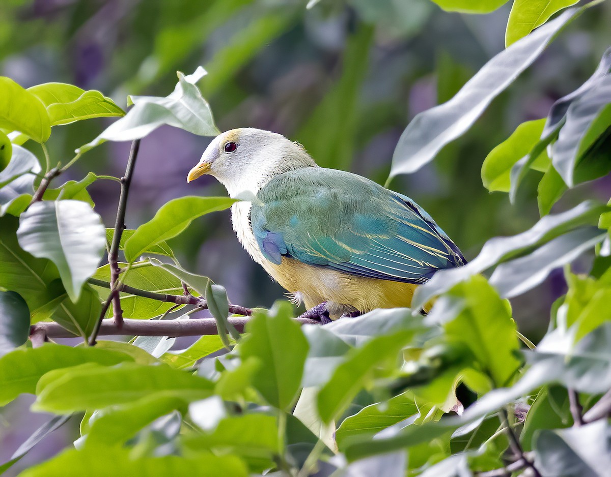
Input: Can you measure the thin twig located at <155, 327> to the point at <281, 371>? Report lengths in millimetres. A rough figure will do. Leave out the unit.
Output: 195
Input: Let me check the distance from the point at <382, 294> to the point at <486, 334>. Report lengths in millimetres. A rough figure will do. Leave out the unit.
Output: 412
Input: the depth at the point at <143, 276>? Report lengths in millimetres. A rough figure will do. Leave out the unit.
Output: 683
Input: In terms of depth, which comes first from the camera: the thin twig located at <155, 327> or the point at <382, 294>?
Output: thin twig located at <155, 327>
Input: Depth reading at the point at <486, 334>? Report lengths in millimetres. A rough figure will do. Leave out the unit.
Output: 440
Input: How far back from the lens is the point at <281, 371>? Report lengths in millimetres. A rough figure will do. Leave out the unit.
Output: 437
